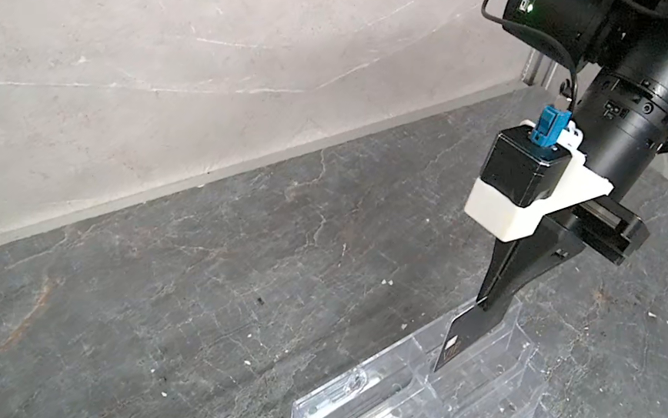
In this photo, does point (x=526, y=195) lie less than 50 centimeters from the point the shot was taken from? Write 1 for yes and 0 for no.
1
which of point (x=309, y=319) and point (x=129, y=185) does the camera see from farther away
Point (x=129, y=185)
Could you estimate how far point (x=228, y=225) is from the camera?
56.1 centimeters
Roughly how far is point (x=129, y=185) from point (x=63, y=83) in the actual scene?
12.7 centimeters
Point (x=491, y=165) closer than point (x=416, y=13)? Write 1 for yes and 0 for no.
1
